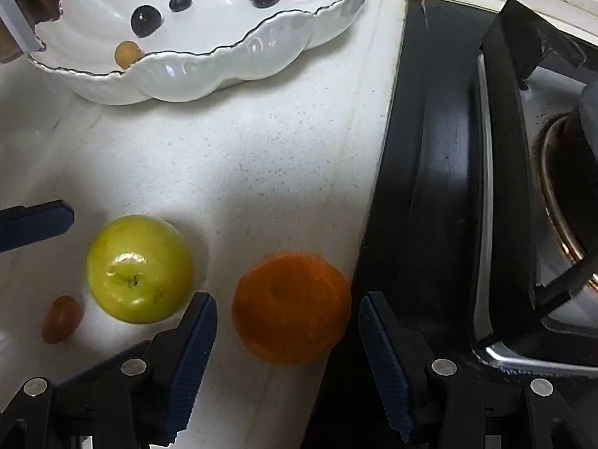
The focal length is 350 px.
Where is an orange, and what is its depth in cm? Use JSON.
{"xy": [290, 305], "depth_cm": 11.6}
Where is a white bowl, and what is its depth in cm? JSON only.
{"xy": [249, 46], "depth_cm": 15.6}
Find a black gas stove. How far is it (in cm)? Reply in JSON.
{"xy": [549, 231], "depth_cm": 14.0}
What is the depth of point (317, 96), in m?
0.21
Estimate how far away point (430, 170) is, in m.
0.17
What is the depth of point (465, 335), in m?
0.13
